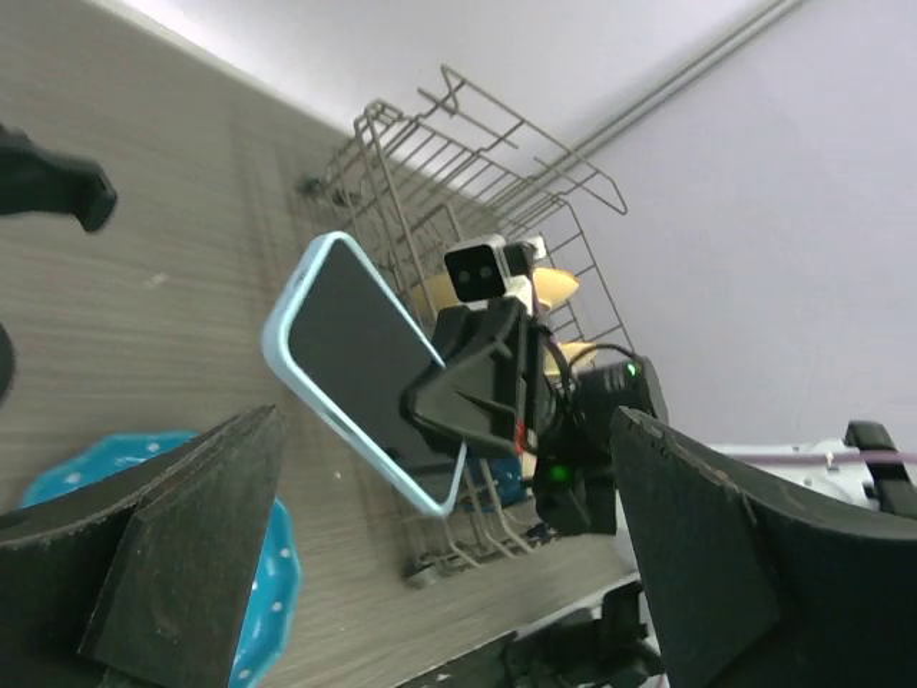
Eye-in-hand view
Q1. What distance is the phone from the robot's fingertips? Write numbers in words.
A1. Eleven centimetres.

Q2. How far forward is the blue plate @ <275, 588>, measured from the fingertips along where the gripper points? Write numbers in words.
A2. Five centimetres.

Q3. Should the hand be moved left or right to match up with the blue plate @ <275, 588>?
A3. Left.

